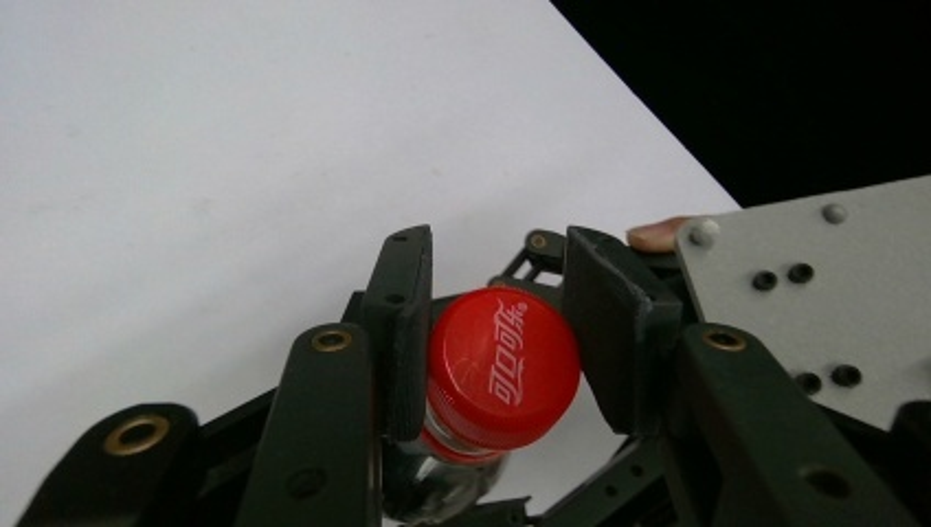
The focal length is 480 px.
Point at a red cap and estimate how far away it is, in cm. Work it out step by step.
Pixel: (503, 367)
Endpoints: (503, 288), (503, 449)
Apparent size = 449 − 288 = 161 px
True size ≈ 3.0 cm
Depth = focal length × true size ÷ apparent size = 480 × 3.0 ÷ 161 = 8.9 cm
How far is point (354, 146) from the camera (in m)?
0.333
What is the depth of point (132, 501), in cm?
4.9
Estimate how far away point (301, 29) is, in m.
0.356
